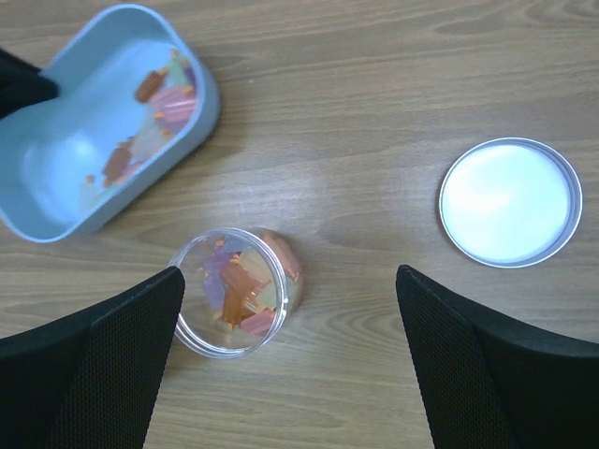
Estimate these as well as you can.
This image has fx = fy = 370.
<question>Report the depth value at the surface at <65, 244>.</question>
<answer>about 13.1 in</answer>
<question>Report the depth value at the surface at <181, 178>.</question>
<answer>about 12.0 in</answer>
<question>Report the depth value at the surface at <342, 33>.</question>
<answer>about 10.8 in</answer>
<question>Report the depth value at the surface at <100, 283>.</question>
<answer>about 12.8 in</answer>
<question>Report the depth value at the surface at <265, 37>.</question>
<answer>about 11.3 in</answer>
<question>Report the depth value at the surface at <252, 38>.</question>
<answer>about 11.4 in</answer>
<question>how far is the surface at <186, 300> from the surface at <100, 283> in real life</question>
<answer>about 3.4 in</answer>
